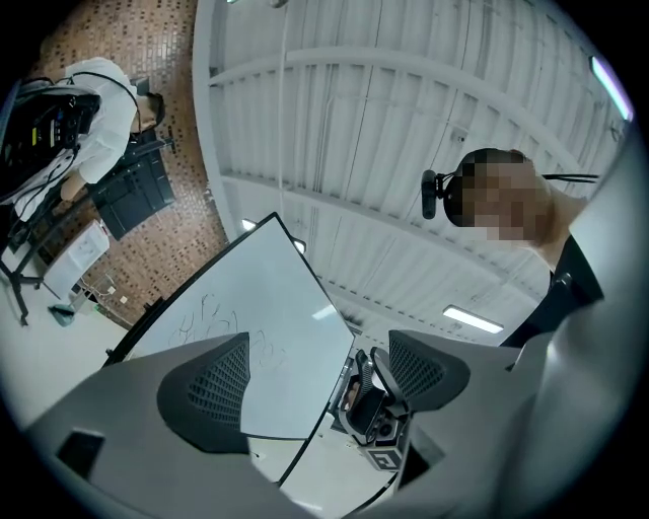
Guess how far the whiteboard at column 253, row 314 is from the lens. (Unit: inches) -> 23.5in
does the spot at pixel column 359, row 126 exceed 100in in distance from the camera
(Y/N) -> N
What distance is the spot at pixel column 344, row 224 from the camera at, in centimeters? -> 210.0cm
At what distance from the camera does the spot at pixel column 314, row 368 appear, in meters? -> 0.866m
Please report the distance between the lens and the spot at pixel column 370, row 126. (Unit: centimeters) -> 121.0cm
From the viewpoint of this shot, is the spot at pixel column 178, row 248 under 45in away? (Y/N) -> N
